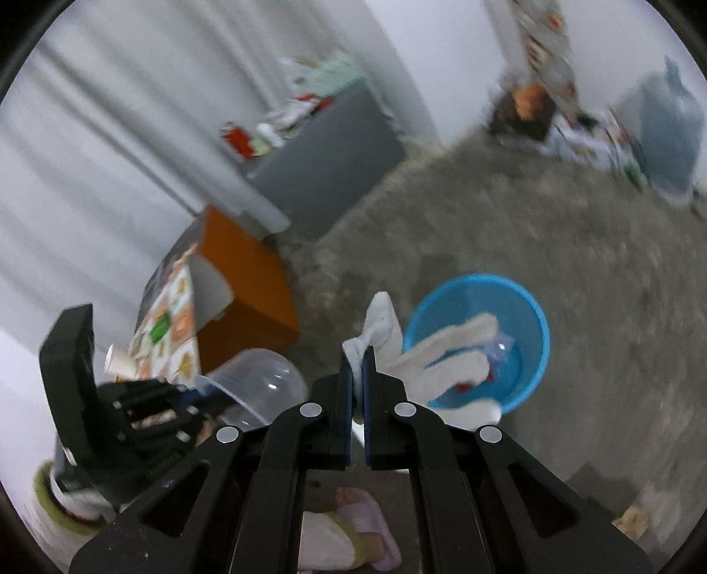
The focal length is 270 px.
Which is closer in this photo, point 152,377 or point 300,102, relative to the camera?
point 152,377

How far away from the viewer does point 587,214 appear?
0.566 m

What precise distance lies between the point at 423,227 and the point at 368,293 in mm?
279

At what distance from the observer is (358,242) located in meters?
0.963

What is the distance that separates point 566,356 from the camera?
0.473 m

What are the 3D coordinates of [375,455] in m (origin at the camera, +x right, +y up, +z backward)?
(0.004, -0.044, -0.064)

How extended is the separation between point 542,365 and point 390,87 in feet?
3.396

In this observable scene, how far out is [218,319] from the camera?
667 mm

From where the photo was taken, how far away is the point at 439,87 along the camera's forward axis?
0.783m

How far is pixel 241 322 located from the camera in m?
0.720

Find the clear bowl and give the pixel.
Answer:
(261, 384)

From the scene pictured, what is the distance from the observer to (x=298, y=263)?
1.073 m

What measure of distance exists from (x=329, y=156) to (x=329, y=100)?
21.2 cm

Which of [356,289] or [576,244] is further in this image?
[356,289]

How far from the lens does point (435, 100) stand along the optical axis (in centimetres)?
82.0

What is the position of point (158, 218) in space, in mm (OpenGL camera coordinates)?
(-878, 317, -914)

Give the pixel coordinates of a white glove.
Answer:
(438, 353)

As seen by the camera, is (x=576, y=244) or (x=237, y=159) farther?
(x=237, y=159)

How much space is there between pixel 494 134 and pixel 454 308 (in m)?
0.690
